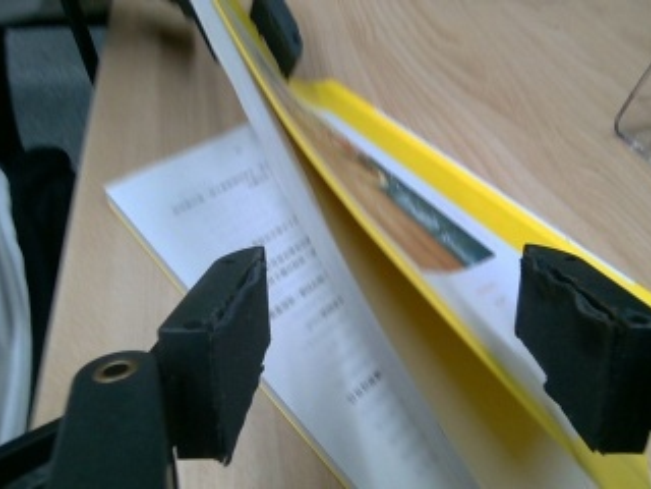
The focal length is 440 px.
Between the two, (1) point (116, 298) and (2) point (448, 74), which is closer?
(1) point (116, 298)

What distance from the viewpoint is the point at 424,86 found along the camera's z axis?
11.70 inches

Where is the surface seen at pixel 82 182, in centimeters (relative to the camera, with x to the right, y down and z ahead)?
(-12.4, -3.2, 23.6)

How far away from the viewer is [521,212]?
220 mm

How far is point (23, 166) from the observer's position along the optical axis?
1.097 ft

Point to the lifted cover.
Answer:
[385,192]

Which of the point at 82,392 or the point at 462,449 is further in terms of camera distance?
the point at 462,449

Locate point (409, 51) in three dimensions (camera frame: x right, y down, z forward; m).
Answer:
(0.063, -0.144, 0.325)

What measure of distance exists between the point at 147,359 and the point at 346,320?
0.125 meters

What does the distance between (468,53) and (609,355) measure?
0.312 meters

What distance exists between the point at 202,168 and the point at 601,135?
24.5 centimetres

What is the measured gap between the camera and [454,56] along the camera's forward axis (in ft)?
1.059

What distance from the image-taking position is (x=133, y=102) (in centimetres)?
27.8

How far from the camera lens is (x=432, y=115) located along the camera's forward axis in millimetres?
278

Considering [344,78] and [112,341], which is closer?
[112,341]

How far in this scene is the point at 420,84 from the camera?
299 mm

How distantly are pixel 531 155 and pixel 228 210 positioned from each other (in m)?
0.178

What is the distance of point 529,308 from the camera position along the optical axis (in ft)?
0.303

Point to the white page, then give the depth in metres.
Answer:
[232, 235], 0.215 metres
